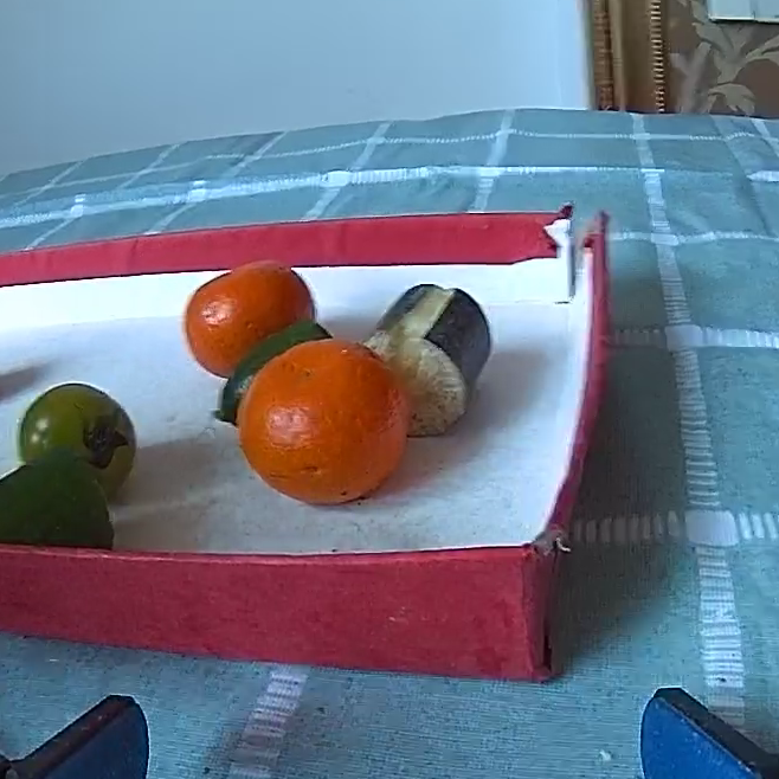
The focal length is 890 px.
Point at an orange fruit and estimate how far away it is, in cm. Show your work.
Pixel: (322, 416)
Opposite edges: (238, 422), (409, 422)
Apparent size = 409 - 238 = 171 px
True size ≈ 4.3 cm
Depth = focal length × true size / apparent size = 890 × 4.3 / 171 = 22.4 cm
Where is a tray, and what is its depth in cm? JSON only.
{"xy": [427, 575], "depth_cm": 16.0}
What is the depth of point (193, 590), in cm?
17.3
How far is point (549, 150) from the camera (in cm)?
51.1
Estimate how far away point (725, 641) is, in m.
0.177
